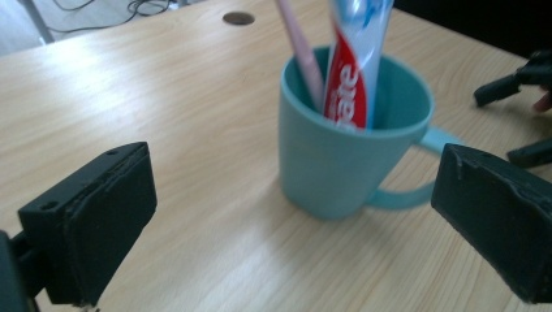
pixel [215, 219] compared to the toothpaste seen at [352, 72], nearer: The toothpaste seen at [352, 72].
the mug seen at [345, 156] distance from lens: 151 millimetres.
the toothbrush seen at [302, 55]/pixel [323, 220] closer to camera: The toothbrush seen at [302, 55].
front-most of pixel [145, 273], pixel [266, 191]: Pixel [145, 273].
